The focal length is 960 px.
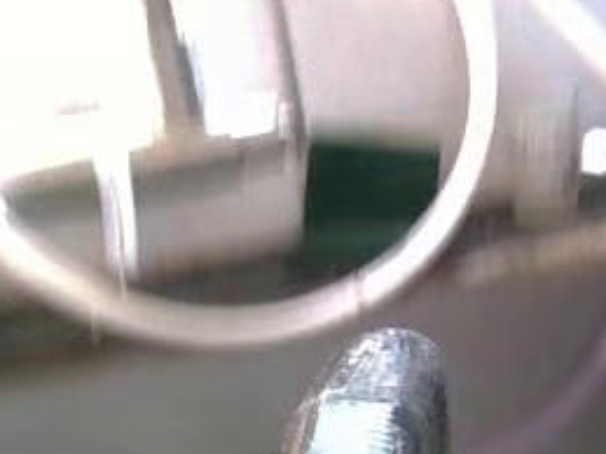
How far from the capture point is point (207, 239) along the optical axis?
443mm

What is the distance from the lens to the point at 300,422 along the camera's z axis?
7.4 centimetres

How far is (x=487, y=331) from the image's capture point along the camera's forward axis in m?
0.42

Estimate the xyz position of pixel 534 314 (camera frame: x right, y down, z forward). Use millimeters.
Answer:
(107, 41, 423)

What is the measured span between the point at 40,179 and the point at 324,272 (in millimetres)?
121

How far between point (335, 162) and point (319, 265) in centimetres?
5.3

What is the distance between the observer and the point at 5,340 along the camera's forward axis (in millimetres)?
401

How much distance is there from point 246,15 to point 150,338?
5.49 inches

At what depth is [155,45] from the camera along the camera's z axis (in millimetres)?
384

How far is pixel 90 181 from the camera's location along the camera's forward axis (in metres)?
0.38

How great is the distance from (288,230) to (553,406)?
0.502 ft

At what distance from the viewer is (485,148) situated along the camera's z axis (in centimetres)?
42.5

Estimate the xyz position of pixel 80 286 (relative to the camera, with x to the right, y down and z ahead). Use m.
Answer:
(-0.083, 0.023, 0.374)

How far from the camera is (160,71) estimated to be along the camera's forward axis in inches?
15.19

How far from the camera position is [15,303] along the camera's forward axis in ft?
1.34

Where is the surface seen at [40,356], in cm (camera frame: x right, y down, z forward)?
(-10.4, 5.3, 39.6)
